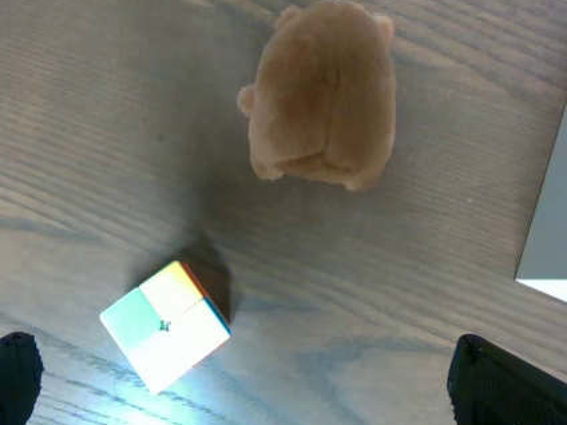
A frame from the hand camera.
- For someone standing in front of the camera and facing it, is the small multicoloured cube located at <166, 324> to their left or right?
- right
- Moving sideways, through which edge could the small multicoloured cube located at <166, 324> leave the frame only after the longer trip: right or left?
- right
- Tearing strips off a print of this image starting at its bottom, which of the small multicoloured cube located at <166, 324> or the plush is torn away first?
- the small multicoloured cube
